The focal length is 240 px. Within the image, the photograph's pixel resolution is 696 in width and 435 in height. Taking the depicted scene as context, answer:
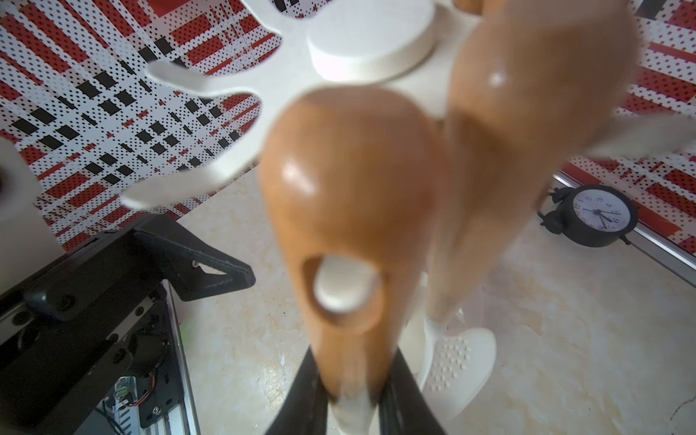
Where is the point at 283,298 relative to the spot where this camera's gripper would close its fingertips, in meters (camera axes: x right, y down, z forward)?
(-0.126, 0.097, 0.364)

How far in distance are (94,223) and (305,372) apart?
2.493 feet

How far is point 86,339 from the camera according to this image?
0.144 metres

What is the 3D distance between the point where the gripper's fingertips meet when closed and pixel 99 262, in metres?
0.161

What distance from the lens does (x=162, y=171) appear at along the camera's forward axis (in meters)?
0.572

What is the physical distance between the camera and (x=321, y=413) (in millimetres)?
69

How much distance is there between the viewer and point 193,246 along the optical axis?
0.169 metres

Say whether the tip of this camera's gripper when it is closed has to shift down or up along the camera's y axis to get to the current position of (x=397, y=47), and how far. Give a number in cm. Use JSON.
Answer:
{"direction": "up", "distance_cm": 8.3}

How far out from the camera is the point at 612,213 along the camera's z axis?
0.369m

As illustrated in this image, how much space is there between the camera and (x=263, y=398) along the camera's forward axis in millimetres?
390

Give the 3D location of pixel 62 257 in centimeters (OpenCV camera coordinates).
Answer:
(-17.2, 2.4, 14.6)

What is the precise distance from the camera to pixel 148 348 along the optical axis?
0.421 meters

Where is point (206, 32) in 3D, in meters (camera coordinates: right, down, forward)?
(-0.271, -0.318, 0.457)

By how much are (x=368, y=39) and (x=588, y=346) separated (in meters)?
0.473

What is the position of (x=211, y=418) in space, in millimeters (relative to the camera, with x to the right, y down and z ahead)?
(-226, 309, 394)

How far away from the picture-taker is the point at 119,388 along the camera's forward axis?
438mm

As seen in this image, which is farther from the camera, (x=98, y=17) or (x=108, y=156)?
(x=108, y=156)

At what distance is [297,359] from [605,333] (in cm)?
45.2

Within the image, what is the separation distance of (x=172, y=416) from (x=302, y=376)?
0.516 metres

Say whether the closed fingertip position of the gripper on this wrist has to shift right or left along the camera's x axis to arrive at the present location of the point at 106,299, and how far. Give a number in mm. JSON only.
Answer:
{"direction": "left", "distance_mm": 156}

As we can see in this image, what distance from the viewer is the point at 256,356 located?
1.385ft

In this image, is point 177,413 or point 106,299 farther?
point 177,413

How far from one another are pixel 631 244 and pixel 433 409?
0.402 metres

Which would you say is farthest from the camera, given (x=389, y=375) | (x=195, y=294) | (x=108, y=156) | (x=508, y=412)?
(x=108, y=156)

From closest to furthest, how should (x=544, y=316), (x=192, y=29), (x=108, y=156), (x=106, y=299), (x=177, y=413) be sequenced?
(x=106, y=299)
(x=544, y=316)
(x=177, y=413)
(x=192, y=29)
(x=108, y=156)

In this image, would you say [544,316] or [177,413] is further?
[177,413]

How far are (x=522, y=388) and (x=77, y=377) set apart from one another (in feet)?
1.478
